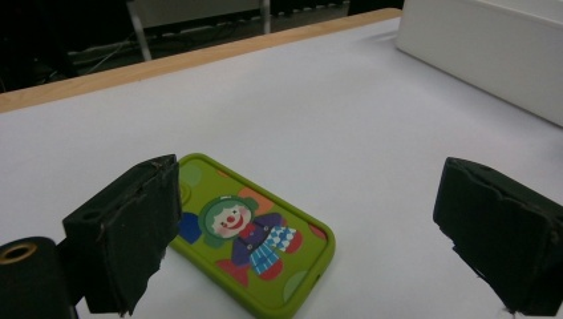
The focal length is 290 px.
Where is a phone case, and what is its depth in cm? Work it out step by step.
Location: (255, 242)
Opposite edges: (214, 281), (266, 191)
Apparent size = sqrt((266 - 214)^2 + (281 - 191)^2) = 104 px
Actual size: about 7.5 cm
Distance from the camera = focal length * actual size / apparent size = 290 * 7.5 / 104 = 20.9 cm
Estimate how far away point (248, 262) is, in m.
0.19
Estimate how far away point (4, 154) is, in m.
0.27
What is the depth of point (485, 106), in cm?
34.3
